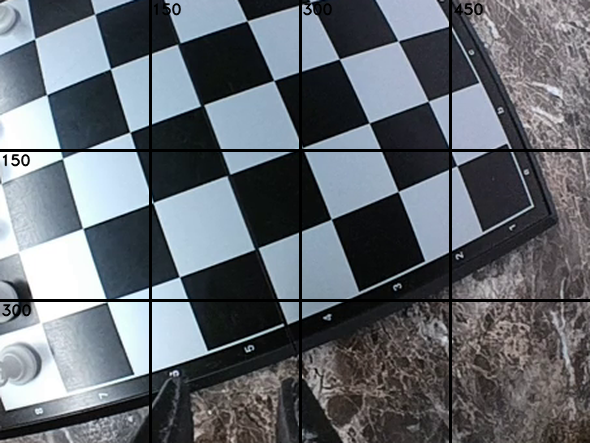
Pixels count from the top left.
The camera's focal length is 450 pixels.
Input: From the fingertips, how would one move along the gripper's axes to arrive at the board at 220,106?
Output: Head 6 mm to the left, 32 mm up and 117 mm forward.
